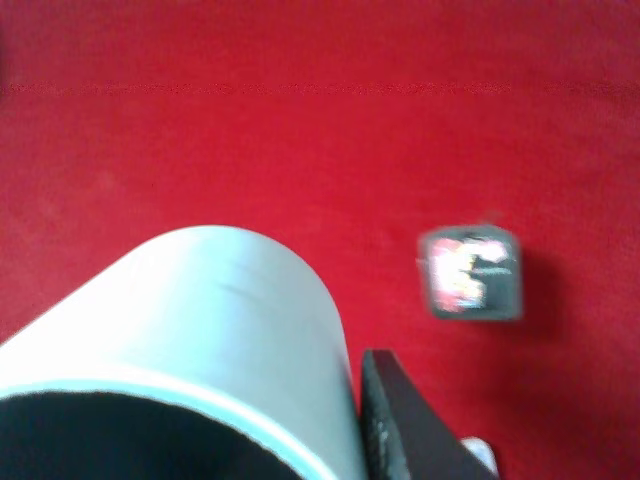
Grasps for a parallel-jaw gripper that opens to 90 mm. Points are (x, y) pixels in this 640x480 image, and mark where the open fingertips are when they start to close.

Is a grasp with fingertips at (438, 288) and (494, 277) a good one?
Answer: No

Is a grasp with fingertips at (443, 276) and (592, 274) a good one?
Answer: No

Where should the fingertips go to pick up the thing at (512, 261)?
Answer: [[400, 273], [528, 266]]

